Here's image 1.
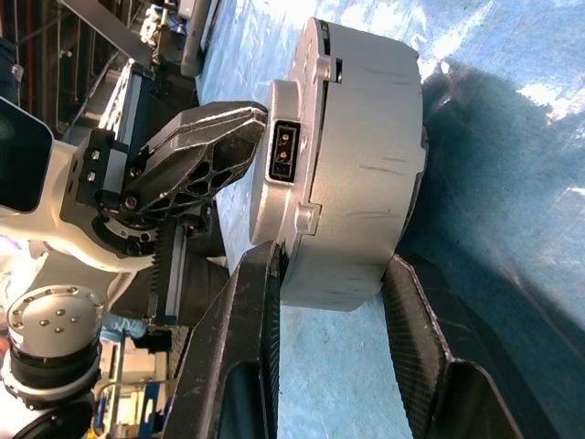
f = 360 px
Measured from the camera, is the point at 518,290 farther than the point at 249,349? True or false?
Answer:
True
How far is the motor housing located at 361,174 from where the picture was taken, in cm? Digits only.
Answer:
8.0
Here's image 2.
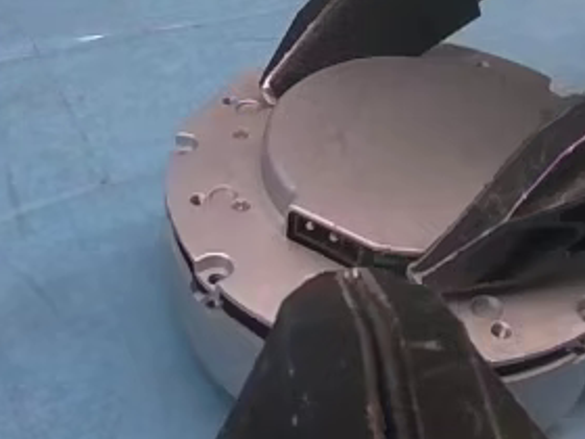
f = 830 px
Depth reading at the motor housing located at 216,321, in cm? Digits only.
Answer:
14.4
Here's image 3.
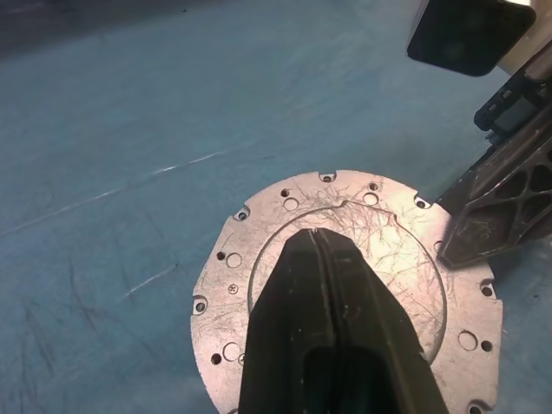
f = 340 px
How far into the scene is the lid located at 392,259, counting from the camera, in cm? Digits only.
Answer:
11.2
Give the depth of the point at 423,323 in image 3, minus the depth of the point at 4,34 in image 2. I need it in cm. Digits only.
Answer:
-16.3
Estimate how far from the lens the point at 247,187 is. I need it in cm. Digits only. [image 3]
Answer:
19.6
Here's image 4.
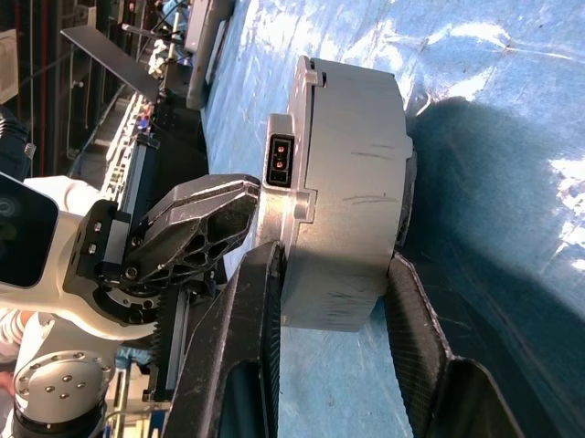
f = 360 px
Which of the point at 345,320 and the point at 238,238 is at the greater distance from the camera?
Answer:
point at 238,238
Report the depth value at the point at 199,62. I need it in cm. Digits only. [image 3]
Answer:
29.8
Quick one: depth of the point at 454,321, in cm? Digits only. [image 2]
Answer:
8.2
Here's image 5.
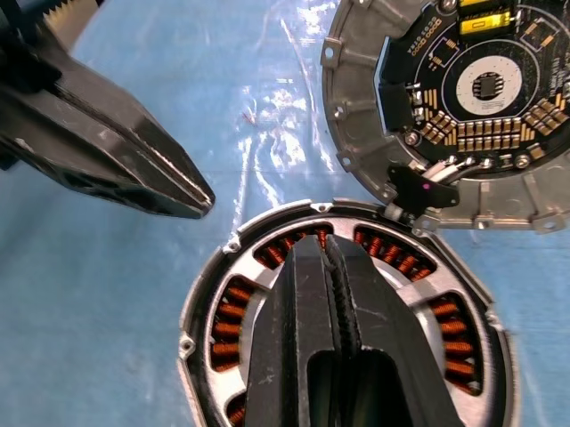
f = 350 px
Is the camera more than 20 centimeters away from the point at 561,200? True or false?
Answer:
False
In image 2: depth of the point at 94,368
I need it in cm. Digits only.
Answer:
17.0
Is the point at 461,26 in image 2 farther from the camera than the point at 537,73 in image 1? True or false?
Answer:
True
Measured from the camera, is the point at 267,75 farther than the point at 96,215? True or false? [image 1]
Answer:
True
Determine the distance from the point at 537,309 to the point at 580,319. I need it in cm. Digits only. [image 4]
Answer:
0.8
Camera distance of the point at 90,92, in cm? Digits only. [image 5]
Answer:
9.9
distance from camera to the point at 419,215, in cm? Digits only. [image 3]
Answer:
11.9
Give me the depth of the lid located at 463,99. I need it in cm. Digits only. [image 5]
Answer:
10.0
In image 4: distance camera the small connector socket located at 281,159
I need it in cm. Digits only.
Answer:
9.3
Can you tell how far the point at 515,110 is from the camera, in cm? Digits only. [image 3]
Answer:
12.9
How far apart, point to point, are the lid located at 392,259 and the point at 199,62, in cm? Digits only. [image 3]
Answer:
25.8
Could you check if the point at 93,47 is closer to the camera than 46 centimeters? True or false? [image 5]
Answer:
True
